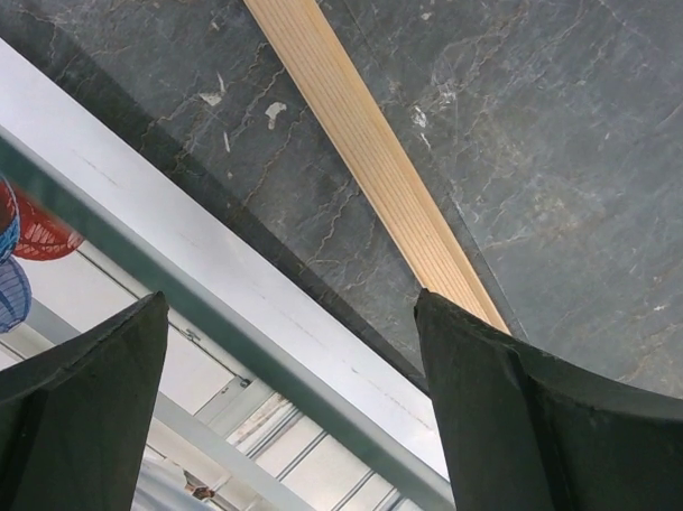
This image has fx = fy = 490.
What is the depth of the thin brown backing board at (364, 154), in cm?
18.1
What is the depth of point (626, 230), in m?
0.192
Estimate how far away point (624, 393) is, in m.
0.076
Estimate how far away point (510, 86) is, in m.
0.179
